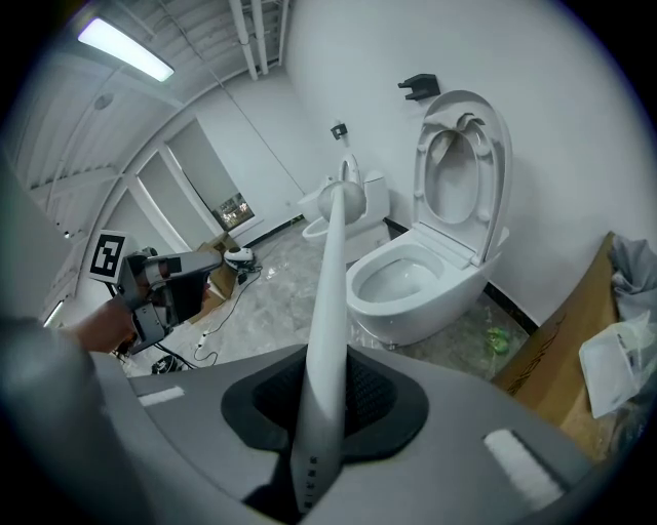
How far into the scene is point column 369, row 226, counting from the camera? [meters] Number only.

1.176

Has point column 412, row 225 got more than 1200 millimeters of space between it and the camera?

No.

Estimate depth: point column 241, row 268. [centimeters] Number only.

196.5

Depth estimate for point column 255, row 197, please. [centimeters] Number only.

235.9

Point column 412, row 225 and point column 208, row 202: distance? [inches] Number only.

121.7

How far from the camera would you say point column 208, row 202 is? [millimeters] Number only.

2242

